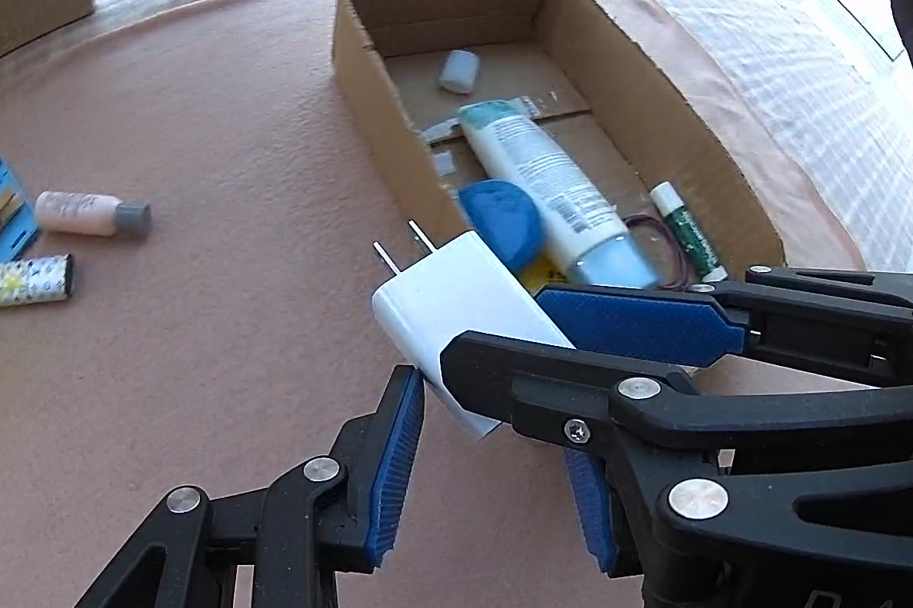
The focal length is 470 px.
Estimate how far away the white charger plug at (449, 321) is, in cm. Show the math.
Actual span ≈ 3.4 cm
Endpoints: (406, 360), (508, 270)
Span in the image = √((508 - 406)² + (360 - 270)²) = 136 px
Distance from the camera = focal length × actual span / span in the image = 470 × 3.4 / 136 = 11.8 cm
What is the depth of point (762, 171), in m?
0.37
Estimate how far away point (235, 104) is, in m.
0.24
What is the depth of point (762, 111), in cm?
43.5
